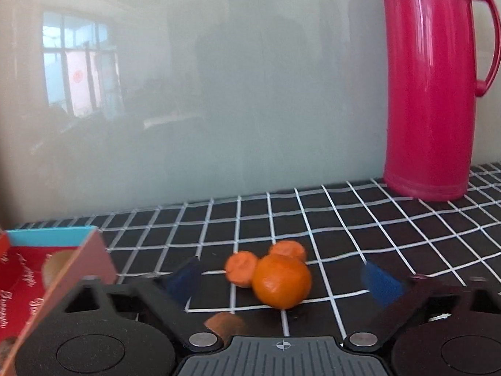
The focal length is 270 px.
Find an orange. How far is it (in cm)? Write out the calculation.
Position in the image: (282, 281)
Opposite edges: (253, 273), (309, 291)
Span in pixels = √((309 - 253)² + (291 - 273)²) = 59 px
Physical span ≈ 4.2 cm
Distance = focal length · physical span / span in pixels = 270 · 4.2 / 59 = 19.2 cm
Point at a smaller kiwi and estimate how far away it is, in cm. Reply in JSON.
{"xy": [57, 261], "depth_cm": 17.7}
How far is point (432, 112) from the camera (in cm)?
29.3
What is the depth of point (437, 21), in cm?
24.1
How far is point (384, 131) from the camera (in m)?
0.409
